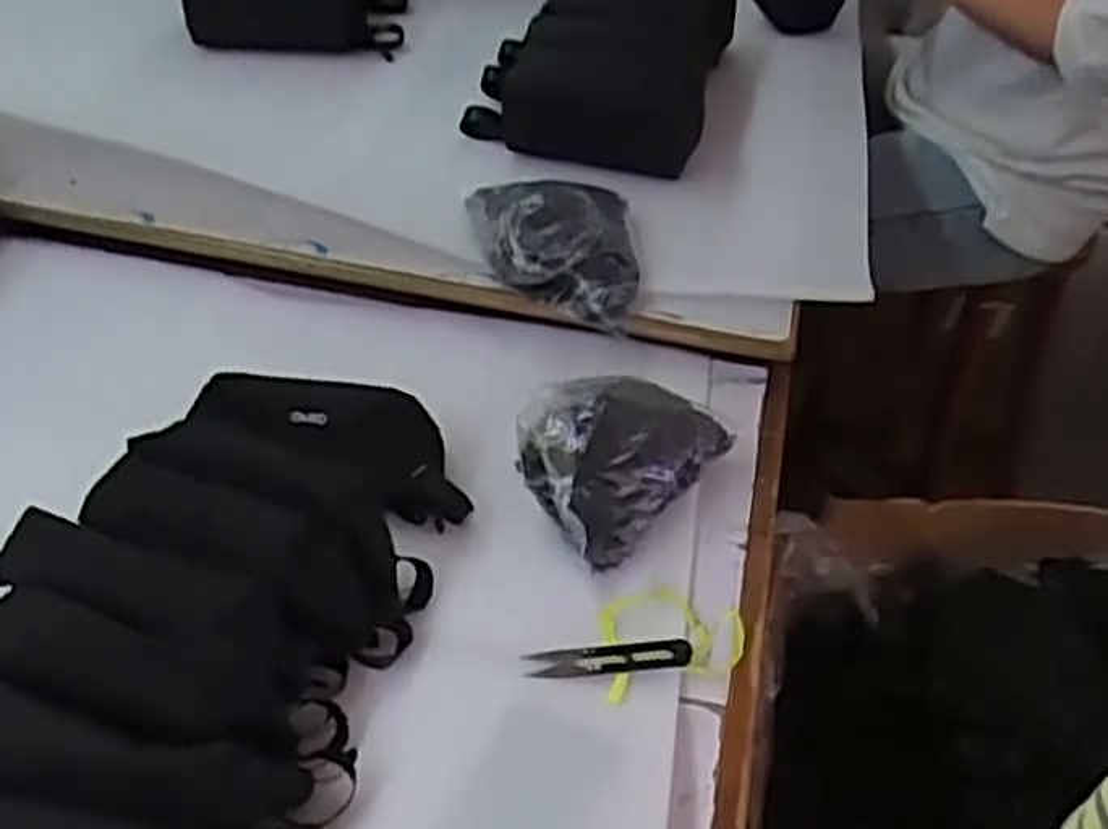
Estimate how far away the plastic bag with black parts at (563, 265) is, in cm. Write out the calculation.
Edge pixels: (465, 199), (640, 274)
True size ≈ 15.8 cm
Size in the image = √((640 − 465)² + (274 − 199)²) = 190 px
Focal length ≈ 1100 px
Distance from the camera = focal length × true size ÷ size in the image = 1100 × 15.8 ÷ 190 = 91.5 cm
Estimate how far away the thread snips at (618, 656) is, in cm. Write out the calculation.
Edge pixels: (525, 660), (691, 645)
True size ≈ 10.5 cm
Size in the image = √((691 − 525)² + (660 − 645)²) = 167 px
Distance from the camera = focal length × true size ÷ size in the image = 1100 × 10.5 ÷ 167 = 69.2 cm
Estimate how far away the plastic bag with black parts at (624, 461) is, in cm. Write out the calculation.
Edge pixels: (708, 411), (576, 550)
True size ≈ 13.6 cm
Size in the image = √((708 − 576)² + (550 − 411)²) = 192 px
Distance from the camera = focal length × true size ÷ size in the image = 1100 × 13.6 ÷ 192 = 77.9 cm
